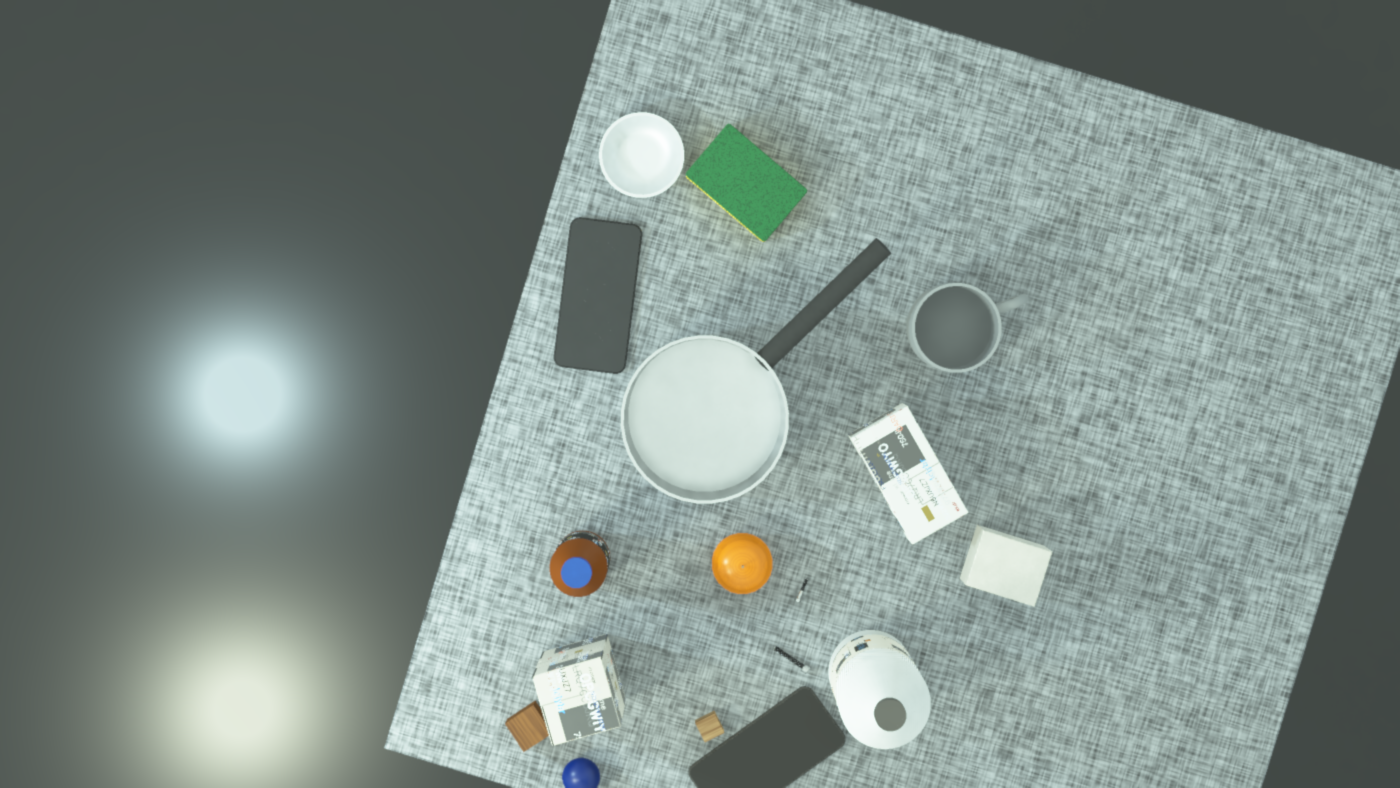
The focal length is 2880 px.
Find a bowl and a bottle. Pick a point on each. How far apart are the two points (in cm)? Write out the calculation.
Bowl: at (641, 155), depth ~ 298.3 cm
Bottle: at (580, 563), depth ~ 284.2 cm
Difference across the image ~ 41.9 cm
Depth difference = 298.3 - 284.2 = 14.1 cm
Straight-line distance = sqrt(difference across the image**2 + depth difference**2) = sqrt(41.9**2 + 14.1**2) = 44.2 cm
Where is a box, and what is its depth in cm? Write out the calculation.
Pixel: (1005, 565)
Opposite edges: (968, 553), (1043, 577)
Span in pixels = sqrt((1043 - 968)**2 + (577 - 553)**2) = 79 px
Actual span ~ 8.1 cm
Distance = focal length * actual span / span in pixels = 2880 * 8.1 / 79 = 295.3 cm
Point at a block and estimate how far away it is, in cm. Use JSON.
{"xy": [709, 726], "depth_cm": 298.5}
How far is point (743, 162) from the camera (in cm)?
294.8
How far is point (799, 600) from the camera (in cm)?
299.7
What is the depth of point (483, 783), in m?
3.667
